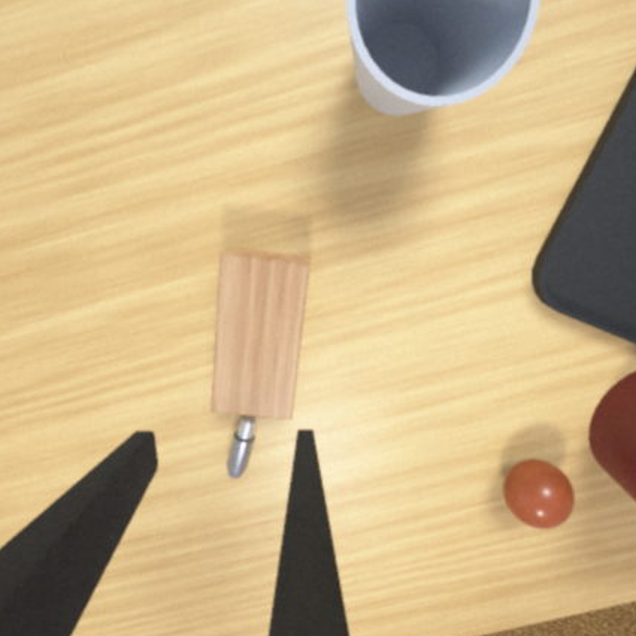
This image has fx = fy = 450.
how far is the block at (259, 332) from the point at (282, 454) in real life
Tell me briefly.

Somewhere around 10.1 cm.

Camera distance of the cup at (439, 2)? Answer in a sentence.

I'd say 20.2 cm.

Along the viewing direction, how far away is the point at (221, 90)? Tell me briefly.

Estimated at 24.3 cm.

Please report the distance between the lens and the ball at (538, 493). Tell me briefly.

26.9 cm, roughly.

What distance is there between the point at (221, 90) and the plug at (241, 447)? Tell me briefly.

Looks like 20.8 cm.

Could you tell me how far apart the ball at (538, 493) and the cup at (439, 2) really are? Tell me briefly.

Just about 27.0 cm.

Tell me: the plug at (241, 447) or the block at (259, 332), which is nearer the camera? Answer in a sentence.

That's the block.

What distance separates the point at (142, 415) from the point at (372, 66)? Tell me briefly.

Somewhere around 24.6 cm.

